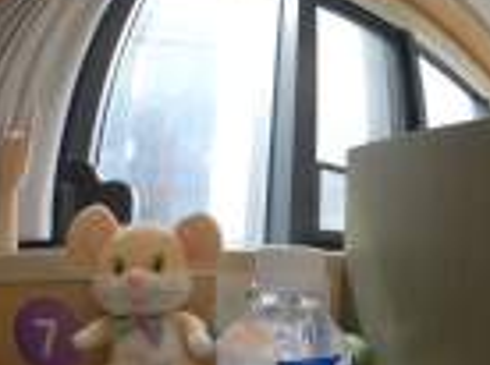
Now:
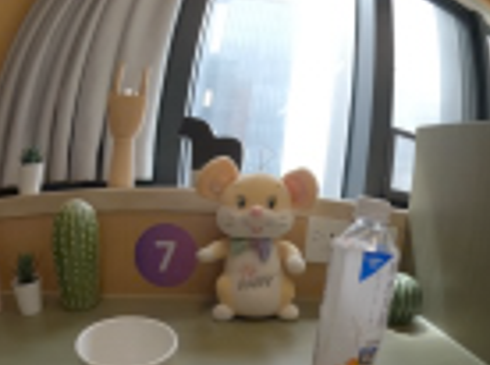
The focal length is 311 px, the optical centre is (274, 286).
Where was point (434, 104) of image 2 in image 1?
[361, 134]
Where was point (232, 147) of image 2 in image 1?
[121, 193]
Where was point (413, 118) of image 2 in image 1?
[341, 147]
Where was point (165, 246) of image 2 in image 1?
[45, 325]
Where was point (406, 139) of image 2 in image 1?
[333, 174]
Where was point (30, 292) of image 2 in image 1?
out of view
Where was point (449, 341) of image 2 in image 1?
out of view
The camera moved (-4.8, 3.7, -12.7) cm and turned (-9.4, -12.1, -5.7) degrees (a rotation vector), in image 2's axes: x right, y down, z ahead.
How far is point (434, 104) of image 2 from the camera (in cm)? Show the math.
In image 1: (361, 134)
Lens distortion: too large to triangulate
Estimated depth: about 115.8 cm
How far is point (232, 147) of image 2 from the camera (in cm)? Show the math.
In image 1: (121, 193)
Lens distortion: too large to triangulate
Estimated depth: about 55.4 cm
